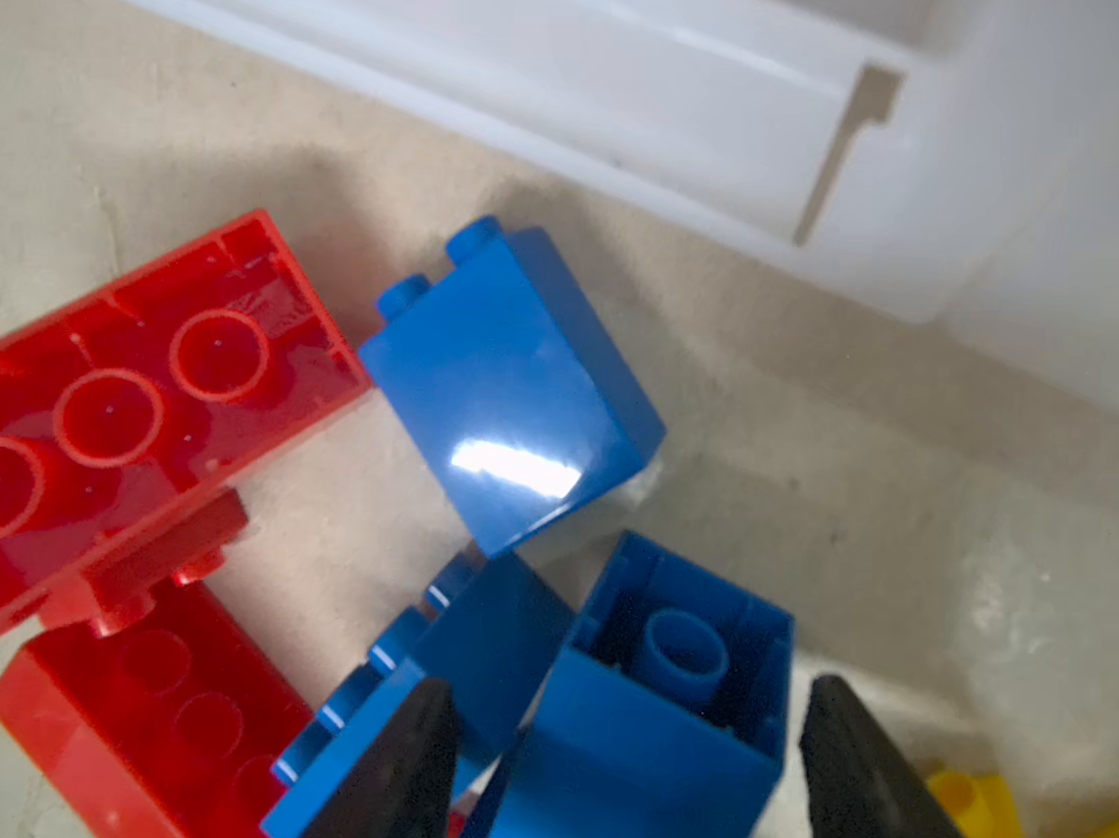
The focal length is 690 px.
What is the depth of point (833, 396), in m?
0.106
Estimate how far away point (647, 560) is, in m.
0.116
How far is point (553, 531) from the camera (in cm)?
12.5
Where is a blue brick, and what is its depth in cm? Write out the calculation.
Pixel: (518, 400)
Edges: (443, 280), (584, 504)
Size in pixels = sqrt((584 - 443)^2 + (504 - 280)^2) = 265 px
True size ≈ 3.8 cm
Distance from the camera = focal length * true size / size in pixels = 690 * 3.8 / 265 = 9.9 cm
